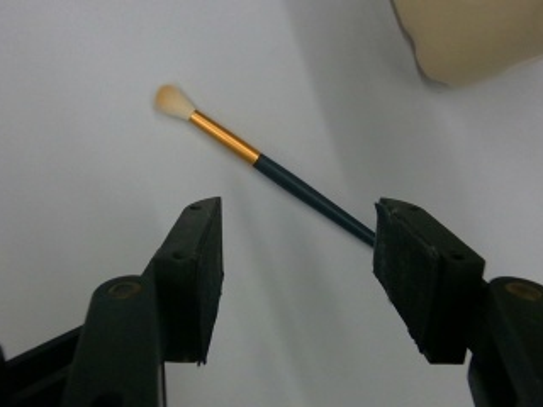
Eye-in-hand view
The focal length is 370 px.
Measured from the camera, is the spot at pixel column 392, row 277 farther than the spot at pixel column 48, row 233? Yes or no? No.
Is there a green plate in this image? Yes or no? No.
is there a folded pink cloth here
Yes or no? No.
